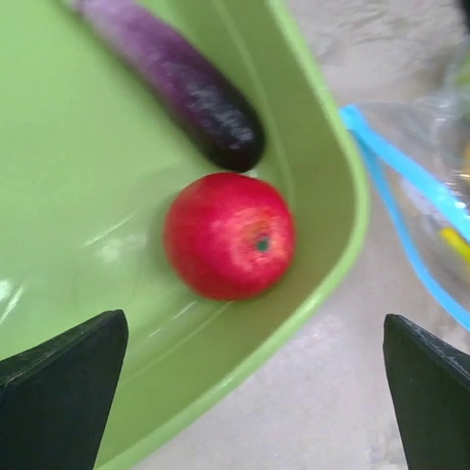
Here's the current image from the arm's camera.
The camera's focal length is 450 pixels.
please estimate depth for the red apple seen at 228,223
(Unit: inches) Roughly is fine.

9 inches

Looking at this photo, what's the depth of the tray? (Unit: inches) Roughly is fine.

10 inches

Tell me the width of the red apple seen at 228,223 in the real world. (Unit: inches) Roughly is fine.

3 inches

